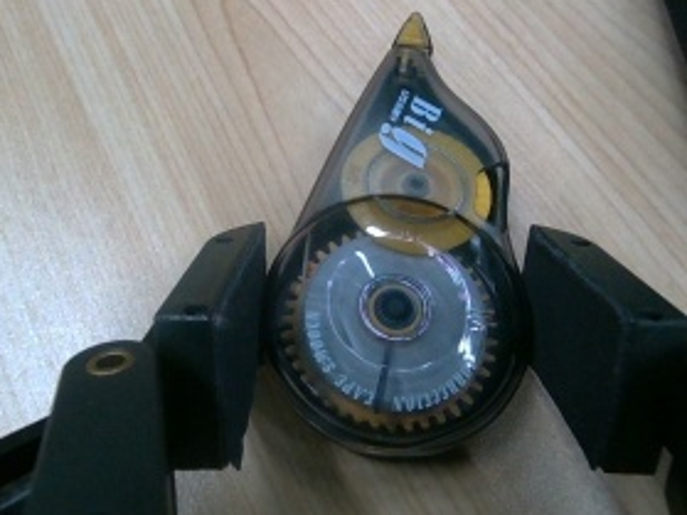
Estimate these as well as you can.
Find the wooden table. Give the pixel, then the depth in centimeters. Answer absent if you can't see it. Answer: (6, 134), 12cm
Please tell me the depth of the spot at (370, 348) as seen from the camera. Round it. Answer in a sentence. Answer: The image puts the spot at (370, 348) at a depth of 8cm.
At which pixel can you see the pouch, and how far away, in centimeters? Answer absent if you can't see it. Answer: absent
